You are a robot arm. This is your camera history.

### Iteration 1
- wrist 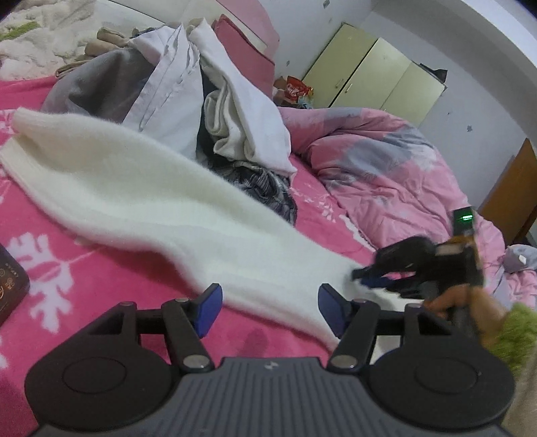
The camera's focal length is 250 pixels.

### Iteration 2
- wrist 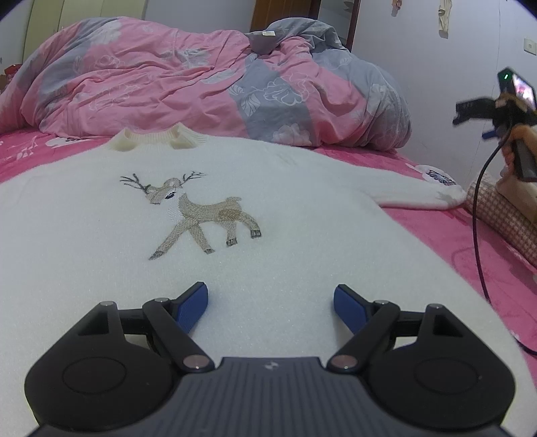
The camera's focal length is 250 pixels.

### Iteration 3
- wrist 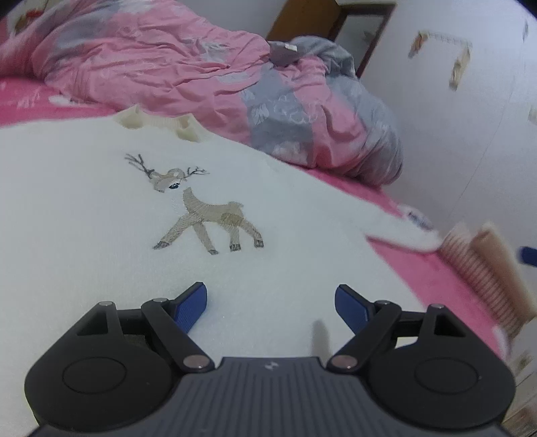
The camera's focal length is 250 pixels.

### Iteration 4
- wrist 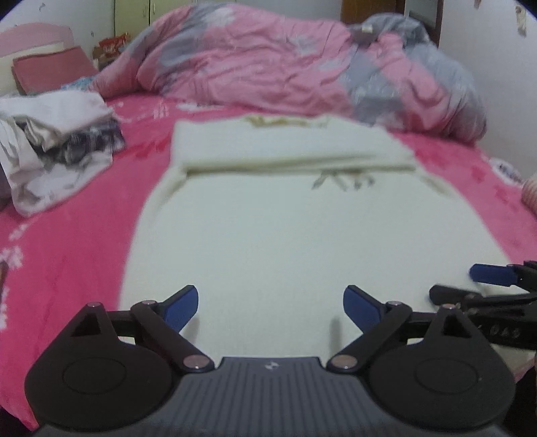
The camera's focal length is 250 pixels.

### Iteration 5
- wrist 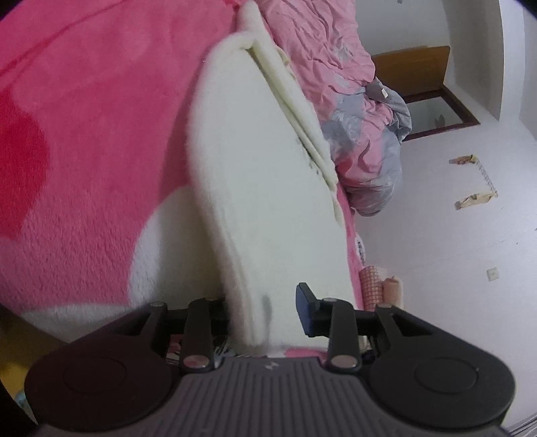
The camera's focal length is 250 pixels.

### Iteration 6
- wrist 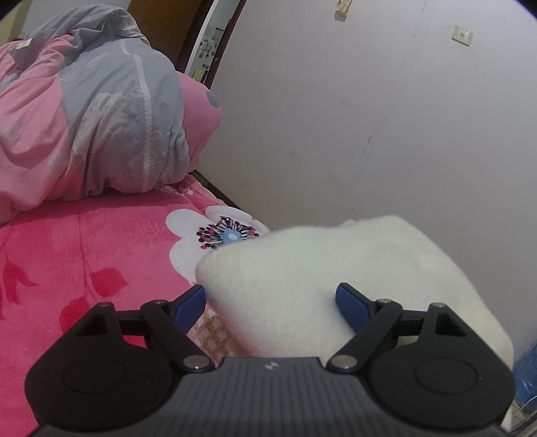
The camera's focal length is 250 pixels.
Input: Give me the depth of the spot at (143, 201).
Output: Somewhere near 40.3 cm.
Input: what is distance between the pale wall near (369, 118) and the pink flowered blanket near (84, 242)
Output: Somewhere around 110.2 cm.
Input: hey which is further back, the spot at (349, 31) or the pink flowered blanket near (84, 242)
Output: Looks like the spot at (349, 31).
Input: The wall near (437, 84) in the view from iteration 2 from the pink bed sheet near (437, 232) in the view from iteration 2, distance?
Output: The distance is about 144.6 cm.
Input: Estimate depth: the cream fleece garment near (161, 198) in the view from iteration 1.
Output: The depth is 20.2 cm.
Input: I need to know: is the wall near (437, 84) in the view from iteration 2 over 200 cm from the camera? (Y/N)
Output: N.
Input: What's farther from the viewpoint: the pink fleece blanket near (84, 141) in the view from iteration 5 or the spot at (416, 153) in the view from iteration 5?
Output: The spot at (416, 153) in the view from iteration 5 is further away.
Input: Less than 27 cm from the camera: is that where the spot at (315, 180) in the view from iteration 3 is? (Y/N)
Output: N.
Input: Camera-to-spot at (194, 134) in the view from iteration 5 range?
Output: Its depth is about 12.9 cm.
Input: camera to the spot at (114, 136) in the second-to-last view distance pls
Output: The camera is 9.0 cm from the spot at (114, 136) in the second-to-last view.
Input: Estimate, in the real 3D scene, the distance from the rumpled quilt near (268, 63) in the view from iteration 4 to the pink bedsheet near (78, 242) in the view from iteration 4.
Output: 67.3 cm
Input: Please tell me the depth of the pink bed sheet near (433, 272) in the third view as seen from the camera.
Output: The camera is 37.4 cm from the pink bed sheet near (433, 272) in the third view.
